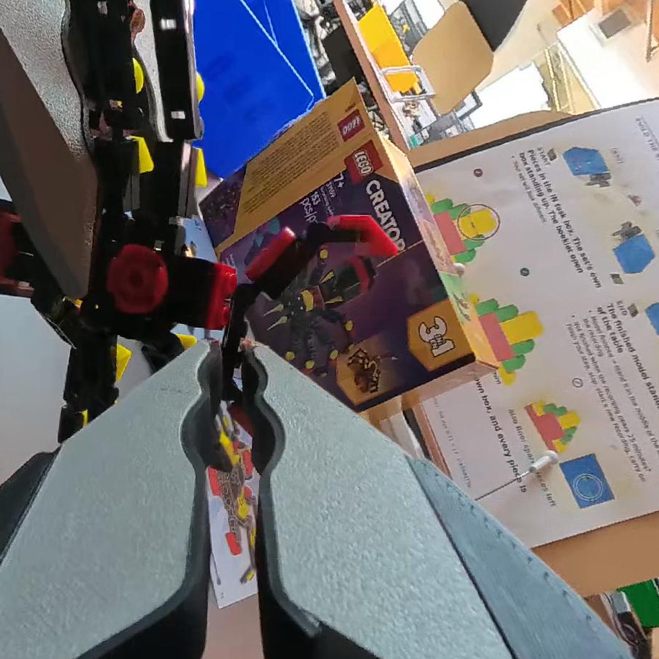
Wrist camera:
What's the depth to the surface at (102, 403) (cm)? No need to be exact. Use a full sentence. The surface at (102, 403) sits 15 cm from the camera.
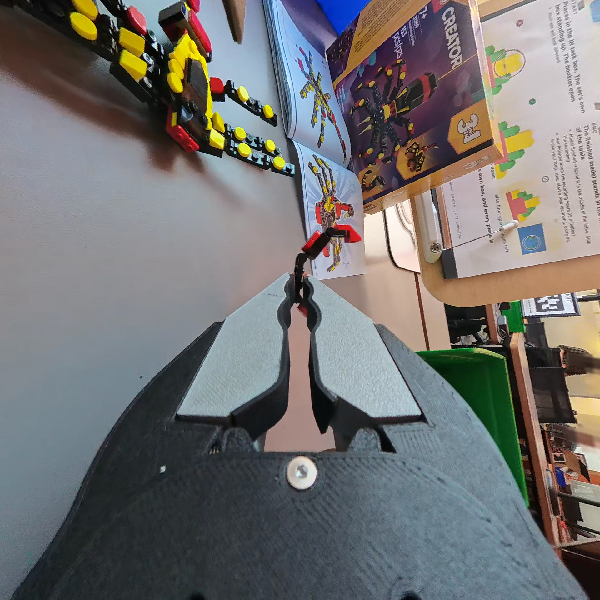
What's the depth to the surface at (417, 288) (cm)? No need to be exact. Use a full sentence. The surface at (417, 288) sits 45 cm from the camera.
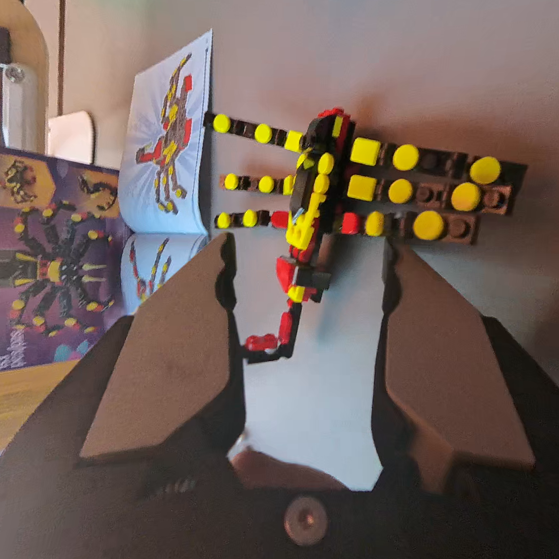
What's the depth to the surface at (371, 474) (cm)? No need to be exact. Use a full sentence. The surface at (371, 474) sits 16 cm from the camera.
